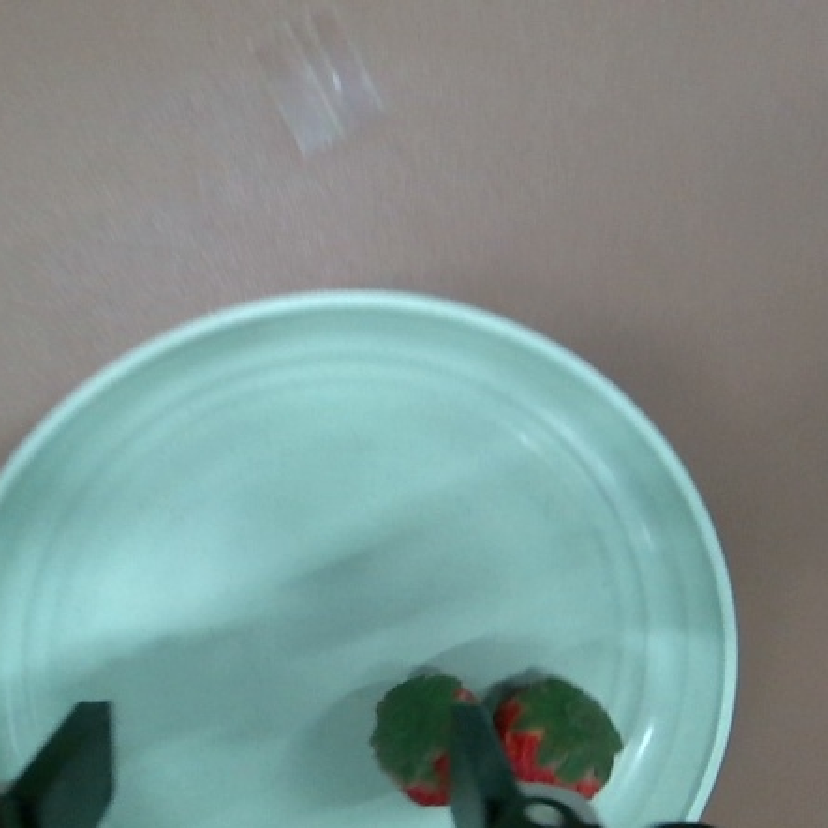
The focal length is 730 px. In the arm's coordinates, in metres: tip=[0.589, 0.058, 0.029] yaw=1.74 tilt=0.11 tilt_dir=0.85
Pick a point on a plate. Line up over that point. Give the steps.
Plate: at (281, 489)
Where the gripper would land: (279, 665)
Offset right in the image ≈ 0.002 m
Offset up in the image ≈ 0.048 m
Image right, in the arm's axes = (cos(yaw), sin(yaw)) = (cos(1.74), sin(1.74)) = (-0.168, 0.986)
Image up, in the arm's axes = (-sin(yaw), cos(yaw)) = (-0.986, -0.168)
Move = offset right × image right + offset up × image up = 0.002 × (-0.168, 0.986) + 0.048 × (-0.986, -0.168) = (-0.048, -0.006) m
Target = tip + move = (0.589, 0.058) + (-0.048, -0.006) = (0.541, 0.052) m
Distance to move = √((-0.048)² + (-0.006)²) = 0.048 m
Already lined up (within 0.02 m)? 0.048 ≥ 0.02, so no
